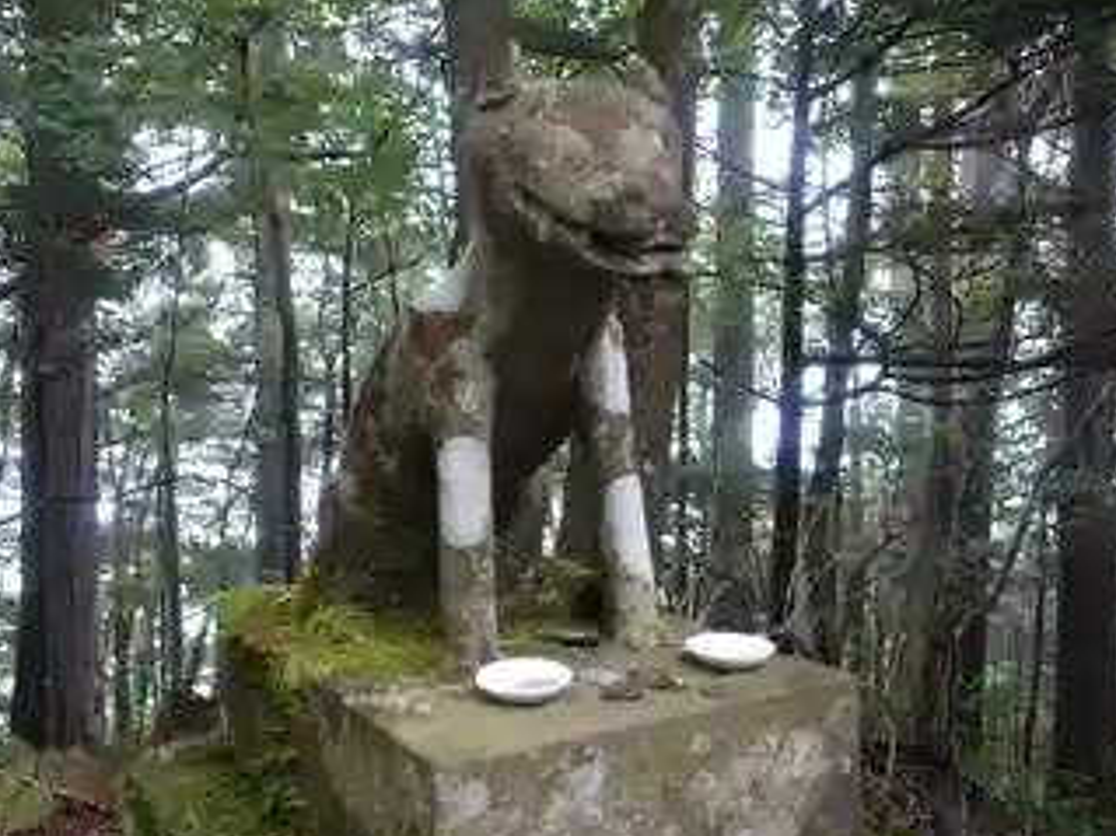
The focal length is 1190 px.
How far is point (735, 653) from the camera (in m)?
2.168
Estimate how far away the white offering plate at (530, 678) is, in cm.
198.9
